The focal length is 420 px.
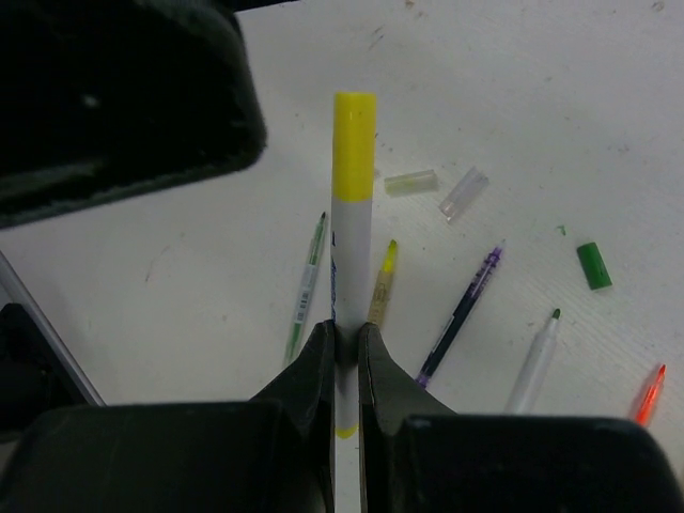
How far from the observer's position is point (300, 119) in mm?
369

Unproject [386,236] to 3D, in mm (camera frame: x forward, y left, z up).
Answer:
(329, -28, 21)

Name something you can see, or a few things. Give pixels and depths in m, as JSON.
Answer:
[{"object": "white marker", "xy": [350, 229], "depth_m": 0.124}, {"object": "yellow cap", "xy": [353, 144], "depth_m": 0.115}]

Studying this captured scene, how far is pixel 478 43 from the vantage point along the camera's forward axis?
0.328 m

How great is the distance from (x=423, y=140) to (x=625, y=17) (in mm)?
163

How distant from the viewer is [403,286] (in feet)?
1.049

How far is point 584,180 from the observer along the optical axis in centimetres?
29.1

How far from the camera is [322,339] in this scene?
12.3 centimetres

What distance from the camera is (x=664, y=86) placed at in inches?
11.14

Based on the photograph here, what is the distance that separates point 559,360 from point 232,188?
0.299 metres

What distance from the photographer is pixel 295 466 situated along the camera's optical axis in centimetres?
4.8

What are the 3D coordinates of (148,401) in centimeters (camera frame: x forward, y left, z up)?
(38.0, 18.5, -12.6)

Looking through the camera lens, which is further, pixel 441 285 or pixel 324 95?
pixel 324 95

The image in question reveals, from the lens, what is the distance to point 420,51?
34.2 cm

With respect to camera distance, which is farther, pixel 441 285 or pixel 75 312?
pixel 75 312

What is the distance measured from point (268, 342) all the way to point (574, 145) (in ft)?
0.907

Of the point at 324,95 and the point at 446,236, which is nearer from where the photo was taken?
the point at 446,236

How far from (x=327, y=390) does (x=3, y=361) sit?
47.4 cm
